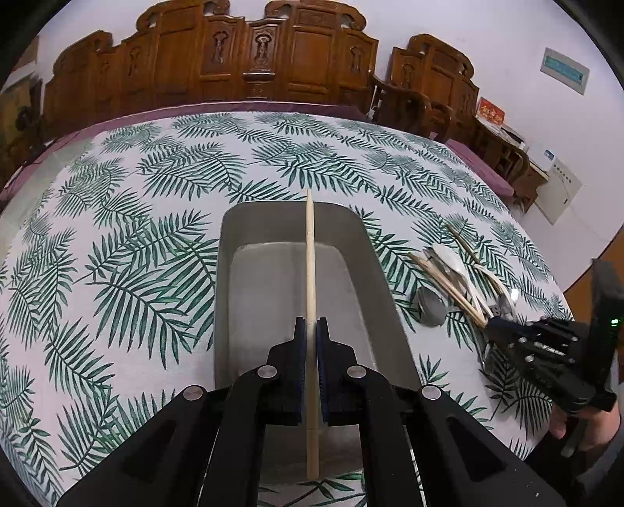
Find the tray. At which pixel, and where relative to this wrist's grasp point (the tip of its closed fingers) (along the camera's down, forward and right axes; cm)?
[250, 296], offset (-0.7, 7.2, -5.3)

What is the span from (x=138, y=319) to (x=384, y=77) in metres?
1.515

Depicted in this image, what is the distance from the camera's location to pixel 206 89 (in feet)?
2.828

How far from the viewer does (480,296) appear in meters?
0.243

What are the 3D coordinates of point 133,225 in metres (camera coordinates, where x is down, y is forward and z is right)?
(-0.048, 0.230, -0.217)

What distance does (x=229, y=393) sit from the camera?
67 millimetres

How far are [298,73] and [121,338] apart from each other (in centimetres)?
127.6

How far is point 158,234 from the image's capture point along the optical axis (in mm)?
229

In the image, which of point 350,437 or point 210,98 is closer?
point 350,437

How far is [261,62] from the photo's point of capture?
33.16 inches

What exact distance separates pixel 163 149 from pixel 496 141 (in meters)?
1.649

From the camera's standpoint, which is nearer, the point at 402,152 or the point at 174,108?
the point at 402,152

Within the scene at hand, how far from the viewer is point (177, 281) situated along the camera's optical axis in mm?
200

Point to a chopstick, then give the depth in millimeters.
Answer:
(310,265), 147 millimeters

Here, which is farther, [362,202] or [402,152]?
[402,152]

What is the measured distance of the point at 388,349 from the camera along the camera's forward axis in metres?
0.168

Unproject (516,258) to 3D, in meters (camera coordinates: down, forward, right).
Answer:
(-0.013, 0.333, 0.390)

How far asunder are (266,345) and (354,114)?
1176mm

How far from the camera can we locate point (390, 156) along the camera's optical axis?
0.462 m
